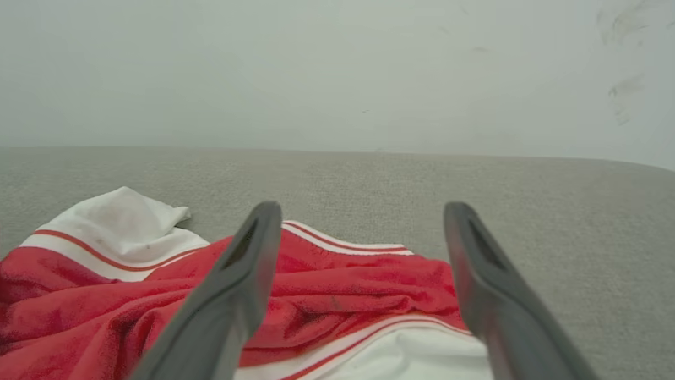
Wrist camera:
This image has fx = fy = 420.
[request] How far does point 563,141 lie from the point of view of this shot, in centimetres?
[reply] around 60.8 centimetres
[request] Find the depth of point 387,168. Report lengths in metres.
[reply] around 0.410 metres
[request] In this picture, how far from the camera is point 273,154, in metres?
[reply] around 0.454 metres
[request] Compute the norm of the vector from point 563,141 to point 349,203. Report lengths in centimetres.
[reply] around 43.3 centimetres
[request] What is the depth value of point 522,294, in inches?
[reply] around 3.0 inches
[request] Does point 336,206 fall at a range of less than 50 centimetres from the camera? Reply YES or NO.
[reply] YES
